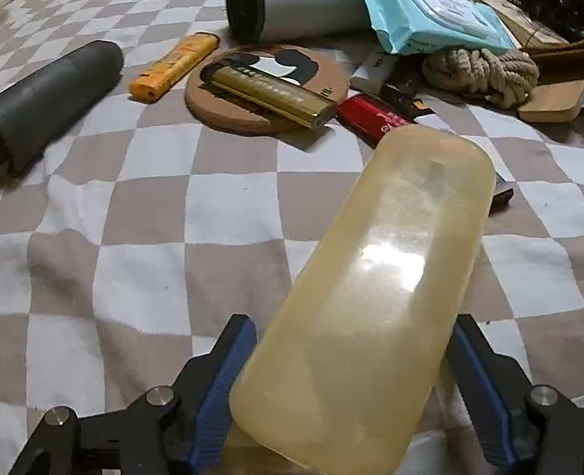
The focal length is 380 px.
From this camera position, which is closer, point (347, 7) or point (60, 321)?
point (60, 321)

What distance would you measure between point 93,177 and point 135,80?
0.073 m

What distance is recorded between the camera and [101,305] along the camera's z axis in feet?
0.412

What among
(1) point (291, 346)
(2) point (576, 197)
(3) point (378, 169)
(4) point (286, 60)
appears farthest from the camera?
(4) point (286, 60)

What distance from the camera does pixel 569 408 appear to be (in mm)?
57

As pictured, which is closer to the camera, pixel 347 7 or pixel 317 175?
pixel 317 175

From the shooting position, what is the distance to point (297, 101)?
0.170 meters

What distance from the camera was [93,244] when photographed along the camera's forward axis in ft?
0.462

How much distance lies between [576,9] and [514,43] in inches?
3.13

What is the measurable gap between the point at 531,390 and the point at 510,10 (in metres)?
0.334

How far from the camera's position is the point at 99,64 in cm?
19.3

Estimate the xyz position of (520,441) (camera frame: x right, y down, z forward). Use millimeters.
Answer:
(44, 42, 57)

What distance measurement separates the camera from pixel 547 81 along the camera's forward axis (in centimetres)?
21.0

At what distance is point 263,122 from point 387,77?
0.281ft

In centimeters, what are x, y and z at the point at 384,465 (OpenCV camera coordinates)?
(2.0, 5.5, 7.7)

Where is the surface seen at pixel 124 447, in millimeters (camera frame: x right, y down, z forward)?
(-35, 41, 61)

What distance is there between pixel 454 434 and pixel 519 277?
67mm

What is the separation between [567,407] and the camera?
0.058 m

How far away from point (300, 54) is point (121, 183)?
139mm

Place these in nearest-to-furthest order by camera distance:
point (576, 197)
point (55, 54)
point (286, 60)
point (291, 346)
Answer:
point (291, 346) → point (576, 197) → point (286, 60) → point (55, 54)

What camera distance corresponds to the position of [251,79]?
18.1 centimetres

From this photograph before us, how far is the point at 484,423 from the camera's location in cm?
7.0

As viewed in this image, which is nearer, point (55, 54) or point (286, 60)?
point (286, 60)
